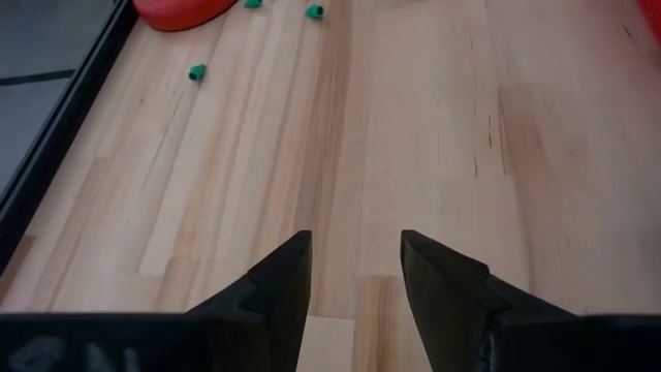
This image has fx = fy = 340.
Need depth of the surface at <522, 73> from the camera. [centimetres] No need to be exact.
24 cm.
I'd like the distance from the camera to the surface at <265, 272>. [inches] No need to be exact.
3 in.
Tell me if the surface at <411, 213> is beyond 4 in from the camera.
Yes.
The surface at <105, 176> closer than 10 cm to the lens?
No.
